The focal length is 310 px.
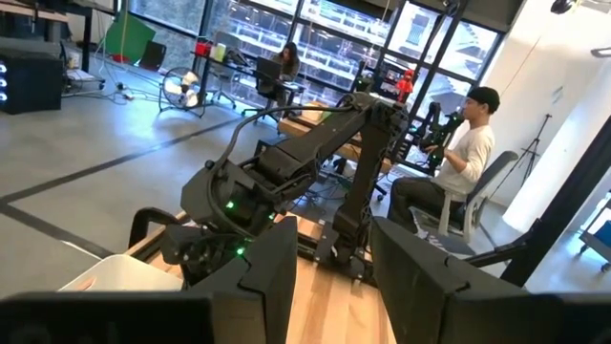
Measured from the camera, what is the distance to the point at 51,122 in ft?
8.866

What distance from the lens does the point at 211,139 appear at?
356.4 cm

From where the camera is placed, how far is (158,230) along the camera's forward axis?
25.53 inches

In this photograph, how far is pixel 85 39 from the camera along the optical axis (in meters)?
3.599

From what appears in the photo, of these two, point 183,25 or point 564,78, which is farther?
point 183,25

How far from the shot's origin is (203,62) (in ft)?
13.396

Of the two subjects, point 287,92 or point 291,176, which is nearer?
point 291,176

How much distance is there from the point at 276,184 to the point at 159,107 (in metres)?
4.039

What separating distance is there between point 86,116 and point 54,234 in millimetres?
1901

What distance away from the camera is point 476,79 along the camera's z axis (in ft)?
13.755

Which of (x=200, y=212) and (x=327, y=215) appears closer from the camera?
(x=200, y=212)

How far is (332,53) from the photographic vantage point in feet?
14.097

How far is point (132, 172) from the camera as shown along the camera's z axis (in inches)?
94.88

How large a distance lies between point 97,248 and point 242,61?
9.787 ft

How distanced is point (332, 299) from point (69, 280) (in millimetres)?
1384

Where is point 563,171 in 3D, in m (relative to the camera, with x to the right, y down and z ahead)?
(2.862, -0.039, 3.416)

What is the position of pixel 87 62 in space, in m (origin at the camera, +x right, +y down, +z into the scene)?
(-2.666, -1.360, 3.705)

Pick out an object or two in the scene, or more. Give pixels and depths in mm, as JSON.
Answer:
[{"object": "office chair", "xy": [482, 181], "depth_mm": 2141}]
